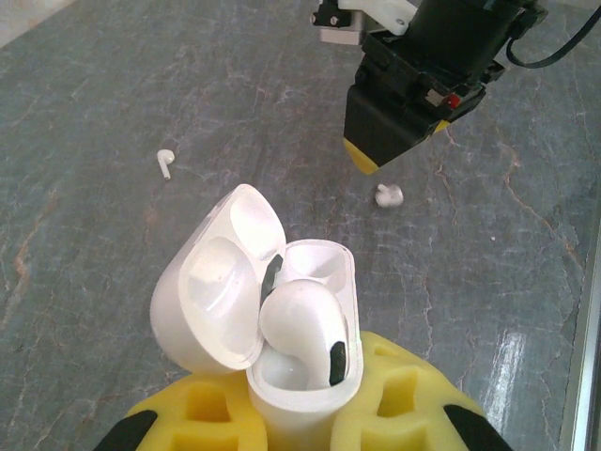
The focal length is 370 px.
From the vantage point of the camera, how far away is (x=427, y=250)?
1.045 ft

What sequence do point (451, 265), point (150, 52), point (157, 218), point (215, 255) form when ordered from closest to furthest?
point (215, 255) < point (451, 265) < point (157, 218) < point (150, 52)

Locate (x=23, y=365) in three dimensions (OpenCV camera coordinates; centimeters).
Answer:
(-20.2, 10.3, 27.1)

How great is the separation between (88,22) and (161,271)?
1.345ft

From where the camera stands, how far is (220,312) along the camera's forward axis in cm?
6.4

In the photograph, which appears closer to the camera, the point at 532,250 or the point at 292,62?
the point at 532,250

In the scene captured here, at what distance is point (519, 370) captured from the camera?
267 mm

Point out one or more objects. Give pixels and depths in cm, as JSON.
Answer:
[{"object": "open charging case", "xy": [211, 301], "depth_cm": 6.5}]

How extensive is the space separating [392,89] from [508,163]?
20.1 centimetres

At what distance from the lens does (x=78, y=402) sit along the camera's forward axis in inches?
10.17

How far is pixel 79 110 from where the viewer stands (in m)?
0.412

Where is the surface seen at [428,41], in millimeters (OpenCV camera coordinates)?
(79, -110, 218)

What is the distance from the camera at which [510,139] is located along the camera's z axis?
1.261 ft

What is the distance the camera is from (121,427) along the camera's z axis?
0.189 ft

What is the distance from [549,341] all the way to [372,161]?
0.193m

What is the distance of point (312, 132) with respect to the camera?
39.1cm

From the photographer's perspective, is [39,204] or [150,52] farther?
[150,52]
